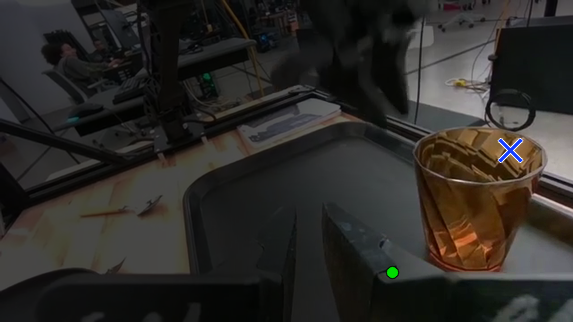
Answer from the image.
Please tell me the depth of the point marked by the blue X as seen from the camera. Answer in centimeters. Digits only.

24.3

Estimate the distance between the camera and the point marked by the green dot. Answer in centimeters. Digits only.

5.8

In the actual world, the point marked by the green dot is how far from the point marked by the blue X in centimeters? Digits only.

25.4

